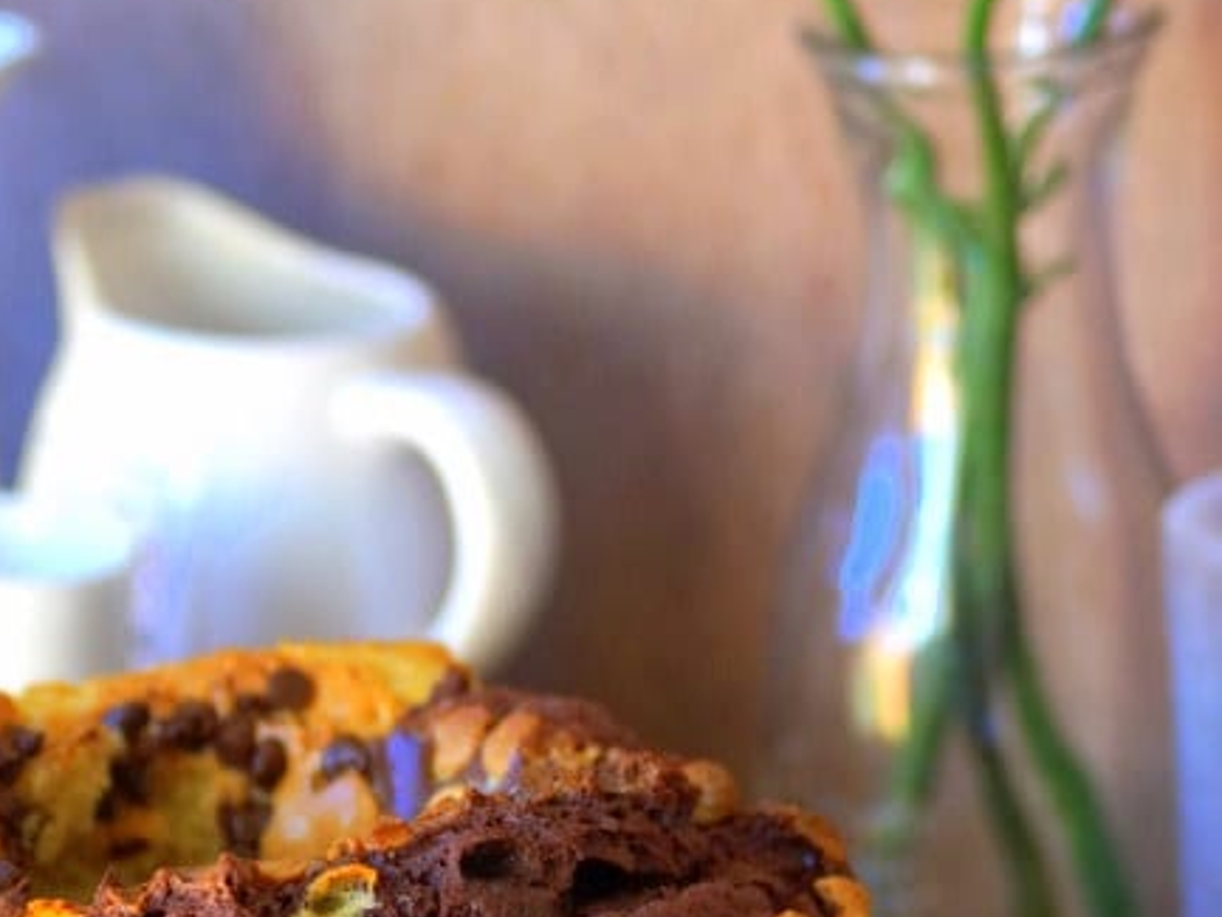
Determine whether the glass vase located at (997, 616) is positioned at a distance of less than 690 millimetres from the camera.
No
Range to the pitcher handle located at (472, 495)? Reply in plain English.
From the viewpoint of this photo, the pitcher handle located at (472, 495) is 87.6 centimetres away.
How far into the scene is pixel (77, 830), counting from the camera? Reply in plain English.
The distance from the camera to pixel (77, 830) is 72.5 centimetres.
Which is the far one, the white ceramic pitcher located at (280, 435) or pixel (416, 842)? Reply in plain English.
Of the white ceramic pitcher located at (280, 435) and pixel (416, 842), the more remote from the camera is the white ceramic pitcher located at (280, 435).
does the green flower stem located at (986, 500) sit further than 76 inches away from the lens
No
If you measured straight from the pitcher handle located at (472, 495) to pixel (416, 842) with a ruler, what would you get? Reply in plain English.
The Euclidean distance from the pitcher handle located at (472, 495) to pixel (416, 842) measures 20.9 centimetres.
